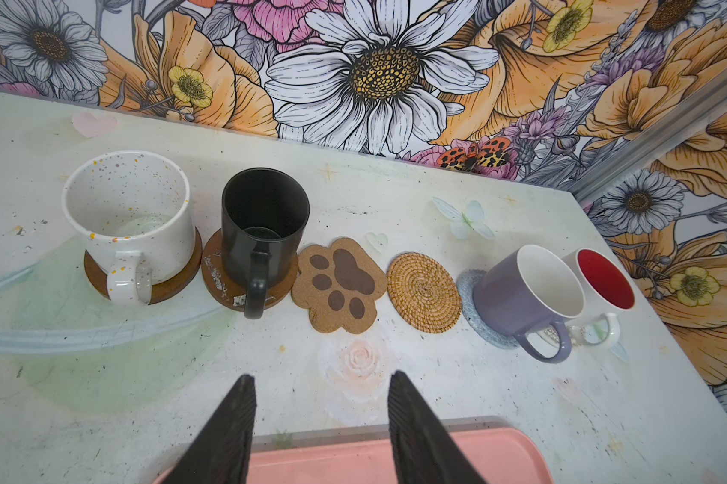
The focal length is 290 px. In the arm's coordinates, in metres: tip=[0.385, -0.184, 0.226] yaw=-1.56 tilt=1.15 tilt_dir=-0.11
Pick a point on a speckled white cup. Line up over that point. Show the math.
Speckled white cup: at (127, 211)
Going straight down, the gripper lands at: (255, 444)
Offset right in the picture: about -0.159 m
Offset up in the picture: about 0.181 m
Picture right, in the arm's axes = (cos(yaw), sin(yaw)) = (cos(-1.56), sin(-1.56)) = (0.011, -1.000)
Picture up, in the arm's axes = (-sin(yaw), cos(yaw)) = (1.000, 0.011)
Move = offset right * picture right + offset up * picture up = -0.159 * (0.011, -1.000) + 0.181 * (1.000, 0.011) = (0.179, 0.161) m
Target = tip + move = (0.385, -0.184) + (0.179, 0.161) = (0.564, -0.023) m
Distance to move = sqrt(0.179^2 + 0.161^2) = 0.241 m
Lined up before moving (within 0.02 m)? 0.241 >= 0.02, so no
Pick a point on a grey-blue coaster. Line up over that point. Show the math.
Grey-blue coaster: at (468, 308)
Going straight down, the gripper lands at: (255, 444)
Offset right in the picture: about 0.264 m
Offset up in the picture: about 0.142 m
Picture right, in the arm's axes = (cos(yaw), sin(yaw)) = (cos(-1.56), sin(-1.56)) = (0.011, -1.000)
Picture up, in the arm's axes = (-sin(yaw), cos(yaw)) = (1.000, 0.011)
Move = offset right * picture right + offset up * picture up = 0.264 * (0.011, -1.000) + 0.142 * (1.000, 0.011) = (0.145, -0.262) m
Target = tip + move = (0.385, -0.184) + (0.145, -0.262) = (0.530, -0.446) m
Distance to move = sqrt(0.145^2 + (-0.262)^2) = 0.299 m
Lined up before moving (within 0.02 m)? 0.299 >= 0.02, so no
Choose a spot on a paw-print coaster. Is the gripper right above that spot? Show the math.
Paw-print coaster: at (338, 286)
Going straight down, the gripper lands at: (255, 444)
Offset right in the picture: about 0.080 m
Offset up in the picture: about 0.148 m
Picture right, in the arm's axes = (cos(yaw), sin(yaw)) = (cos(-1.56), sin(-1.56)) = (0.011, -1.000)
Picture up, in the arm's axes = (-sin(yaw), cos(yaw)) = (1.000, 0.011)
Move = offset right * picture right + offset up * picture up = 0.080 * (0.011, -1.000) + 0.148 * (1.000, 0.011) = (0.149, -0.078) m
Target = tip + move = (0.385, -0.184) + (0.149, -0.078) = (0.534, -0.262) m
Distance to move = sqrt(0.149^2 + (-0.078)^2) = 0.168 m
Lined up (within 0.02 m)? 0.168 >= 0.02, so no
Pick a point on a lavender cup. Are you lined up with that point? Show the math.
Lavender cup: at (519, 295)
Going straight down, the gripper lands at: (255, 444)
Offset right in the picture: about 0.272 m
Offset up in the picture: about 0.127 m
Picture right, in the arm's axes = (cos(yaw), sin(yaw)) = (cos(-1.56), sin(-1.56)) = (0.011, -1.000)
Picture up, in the arm's axes = (-sin(yaw), cos(yaw)) = (1.000, 0.011)
Move = offset right * picture right + offset up * picture up = 0.272 * (0.011, -1.000) + 0.127 * (1.000, 0.011) = (0.130, -0.271) m
Target = tip + move = (0.385, -0.184) + (0.130, -0.271) = (0.515, -0.455) m
Distance to move = sqrt(0.130^2 + (-0.271)^2) = 0.301 m
Lined up (within 0.02 m)? 0.301 >= 0.02, so no
